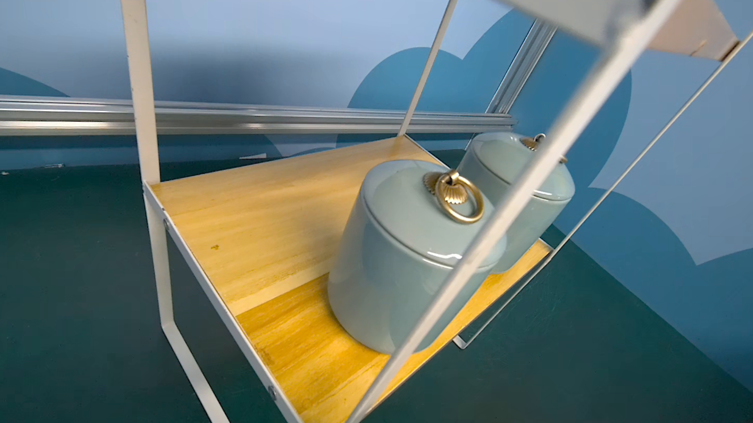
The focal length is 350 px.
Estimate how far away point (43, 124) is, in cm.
38.1
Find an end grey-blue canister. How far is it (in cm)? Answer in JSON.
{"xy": [405, 242], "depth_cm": 14.9}
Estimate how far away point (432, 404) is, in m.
0.366
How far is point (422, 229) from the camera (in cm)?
15.1
